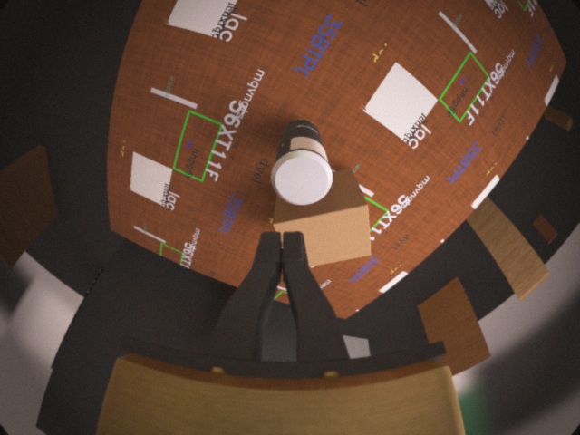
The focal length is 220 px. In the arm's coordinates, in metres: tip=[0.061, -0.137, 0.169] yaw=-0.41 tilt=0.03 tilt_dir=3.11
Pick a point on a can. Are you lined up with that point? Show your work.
Can: pixel (301, 165)
Spot straight below the gripper: (289, 175)
Offset right in the image ≈ 0.011 m
Offset up in the image ≈ 0.009 m
Image right, in the arm's axes = (cos(yaw), sin(yaw)) = (cos(-0.41), sin(-0.41)) = (0.917, -0.399)
Image up, in the arm's axes = (-sin(yaw), cos(yaw)) = (0.399, 0.917)
Move = offset right × image right + offset up × image up = 0.011 × (0.917, -0.399) + 0.009 × (0.399, 0.917) = (0.014, 0.004) m
Target = tip + move = (0.061, -0.137) + (0.014, 0.004) = (0.075, -0.133) m
Distance to move = √(0.014² + 0.004²) = 0.015 m
Lined up (within 0.02 m)? 0.015 < 0.02, so yes
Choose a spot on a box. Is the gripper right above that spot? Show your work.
Box: pixel (330, 221)
Spot straight below the gripper: (289, 175)
Offset right in the image ≈ 0.045 m
Offset up in the image ≈ -0.076 m
Image right, in the arm's axes = (cos(yaw), sin(yaw)) = (cos(-0.41), sin(-0.41)) = (0.917, -0.399)
Image up, in the arm's axes = (-sin(yaw), cos(yaw)) = (0.399, 0.917)
Move = offset right × image right + offset up × image up = 0.045 × (0.917, -0.399) + (-0.076) × (0.399, 0.917) = (0.011, -0.088) m
Target = tip + move = (0.061, -0.137) + (0.011, -0.088) = (0.072, -0.225) m
Distance to move = √(0.011² + (-0.088)²) = 0.089 m
Lined up (within 0.02 m)? 0.089 ≥ 0.02, so no
